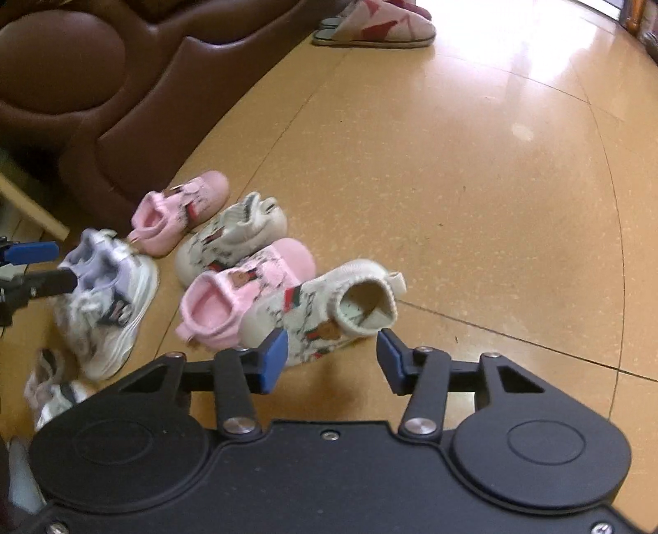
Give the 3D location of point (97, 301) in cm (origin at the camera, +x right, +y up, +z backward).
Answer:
(-25.0, -3.0, -25.1)

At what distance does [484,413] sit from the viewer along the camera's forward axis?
58mm

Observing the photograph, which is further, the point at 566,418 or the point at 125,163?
the point at 125,163

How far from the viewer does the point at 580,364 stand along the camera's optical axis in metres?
0.216

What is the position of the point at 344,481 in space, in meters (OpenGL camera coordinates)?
(0.002, -0.035, -0.043)

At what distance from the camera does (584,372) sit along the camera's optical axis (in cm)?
21.1

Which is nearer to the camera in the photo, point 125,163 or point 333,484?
point 333,484

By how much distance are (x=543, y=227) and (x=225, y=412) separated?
1.214ft

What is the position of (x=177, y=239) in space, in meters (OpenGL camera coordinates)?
(-0.193, 0.042, -0.339)

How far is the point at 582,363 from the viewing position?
0.709 ft

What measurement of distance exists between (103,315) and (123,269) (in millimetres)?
55

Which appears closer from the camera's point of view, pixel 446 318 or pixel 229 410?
pixel 229 410

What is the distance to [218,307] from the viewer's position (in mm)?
252

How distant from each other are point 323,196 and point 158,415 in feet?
1.083

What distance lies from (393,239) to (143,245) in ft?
0.969

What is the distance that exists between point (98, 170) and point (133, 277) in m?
0.147

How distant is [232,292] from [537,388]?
22.3 centimetres

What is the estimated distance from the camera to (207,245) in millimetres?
288

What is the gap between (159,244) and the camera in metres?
0.325

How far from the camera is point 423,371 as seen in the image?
82mm

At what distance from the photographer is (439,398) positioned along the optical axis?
6.7 centimetres
